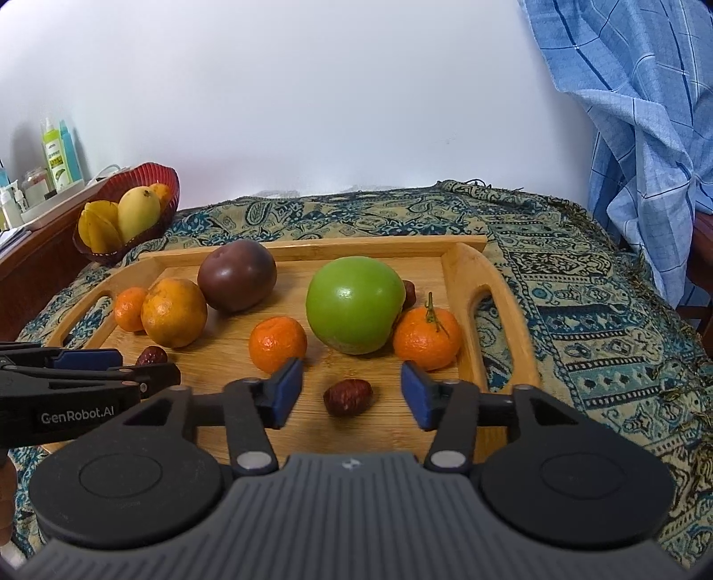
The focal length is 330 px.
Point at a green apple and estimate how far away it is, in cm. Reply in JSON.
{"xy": [355, 295], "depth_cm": 17.9}
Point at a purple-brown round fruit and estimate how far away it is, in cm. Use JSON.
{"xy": [239, 275], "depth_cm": 23.6}
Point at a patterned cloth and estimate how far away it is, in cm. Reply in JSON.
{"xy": [615, 353], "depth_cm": 18.2}
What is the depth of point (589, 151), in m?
0.493
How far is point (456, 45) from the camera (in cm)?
44.2
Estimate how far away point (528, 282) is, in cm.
25.9
